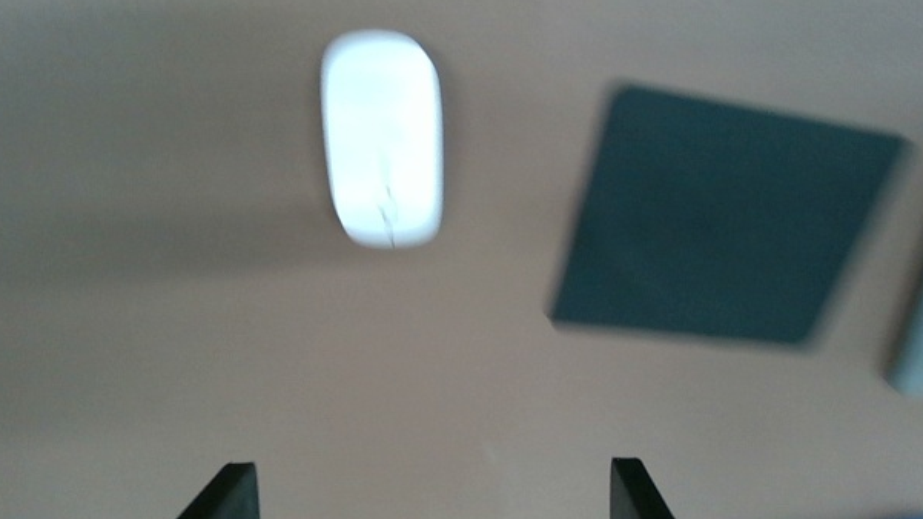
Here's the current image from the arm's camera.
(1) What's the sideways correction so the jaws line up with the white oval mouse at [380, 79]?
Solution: 1.5 inches to the left
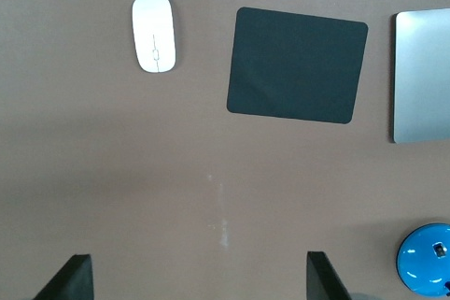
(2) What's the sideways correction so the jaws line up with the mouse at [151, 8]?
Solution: 3.8 inches to the left
